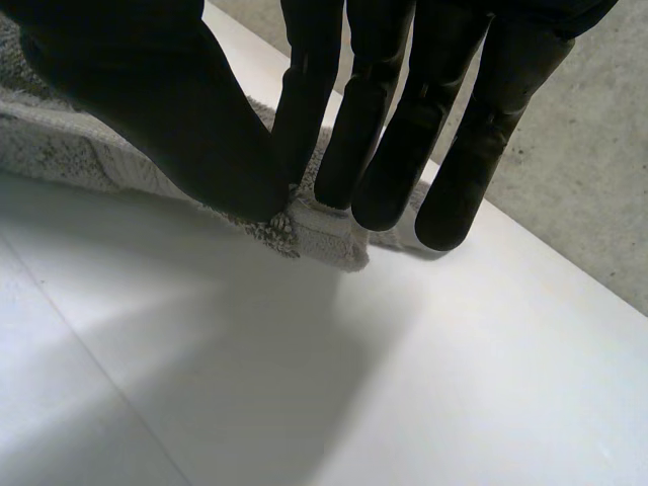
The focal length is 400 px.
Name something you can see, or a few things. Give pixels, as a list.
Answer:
- towel (326, 232)
- white table (304, 384)

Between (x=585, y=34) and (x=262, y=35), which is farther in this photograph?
(x=262, y=35)

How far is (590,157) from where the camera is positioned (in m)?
0.494

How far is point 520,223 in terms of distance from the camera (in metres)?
0.549

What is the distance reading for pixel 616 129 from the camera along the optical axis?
0.474 meters

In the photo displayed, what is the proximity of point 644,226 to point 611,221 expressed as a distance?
0.111 ft

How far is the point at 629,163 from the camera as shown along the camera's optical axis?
0.475m

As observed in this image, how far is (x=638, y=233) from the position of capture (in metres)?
0.485

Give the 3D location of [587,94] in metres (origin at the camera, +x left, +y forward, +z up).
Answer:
(-0.326, 0.482, 0.177)

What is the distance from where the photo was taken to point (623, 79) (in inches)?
18.13

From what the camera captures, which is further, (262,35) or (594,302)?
(262,35)

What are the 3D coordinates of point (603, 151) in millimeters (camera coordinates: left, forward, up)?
(-349, 486, 109)

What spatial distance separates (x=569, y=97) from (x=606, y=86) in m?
0.038

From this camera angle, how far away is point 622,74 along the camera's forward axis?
460 millimetres

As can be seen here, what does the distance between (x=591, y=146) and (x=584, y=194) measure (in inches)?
2.39

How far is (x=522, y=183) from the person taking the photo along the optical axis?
0.541 metres

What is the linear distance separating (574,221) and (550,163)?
3.23 inches
